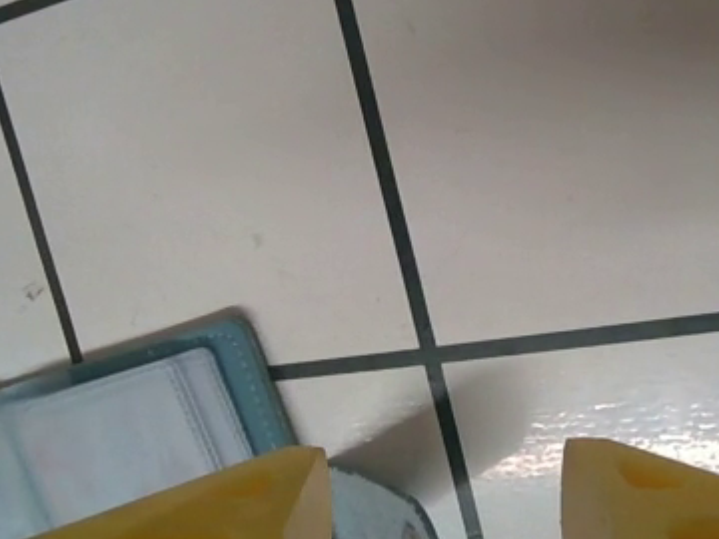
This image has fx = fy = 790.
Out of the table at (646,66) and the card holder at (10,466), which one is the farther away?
card holder
